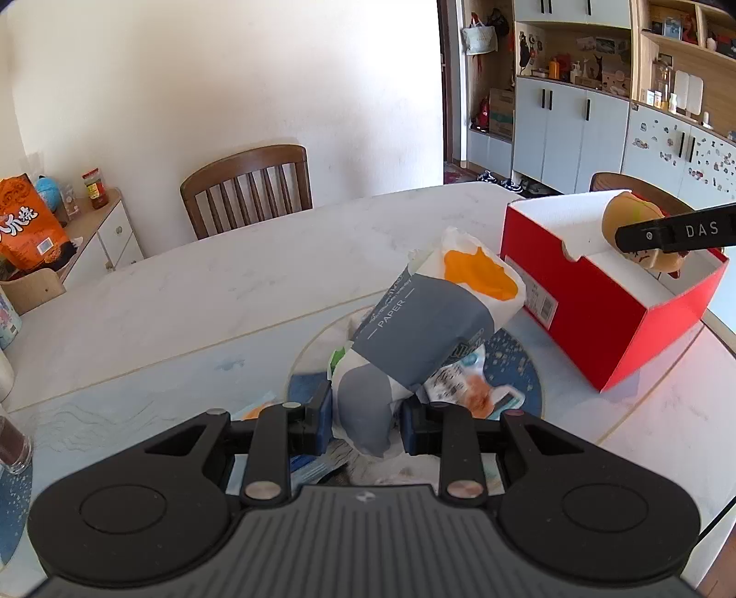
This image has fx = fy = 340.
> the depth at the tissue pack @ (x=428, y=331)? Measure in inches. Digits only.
4.7
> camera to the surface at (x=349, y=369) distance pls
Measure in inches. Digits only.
4.8
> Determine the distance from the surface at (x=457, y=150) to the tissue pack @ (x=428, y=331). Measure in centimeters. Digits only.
333.8
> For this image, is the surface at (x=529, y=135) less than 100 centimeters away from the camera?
no
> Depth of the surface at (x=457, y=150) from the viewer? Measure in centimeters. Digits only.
297.8
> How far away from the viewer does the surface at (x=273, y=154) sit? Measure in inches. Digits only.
41.9
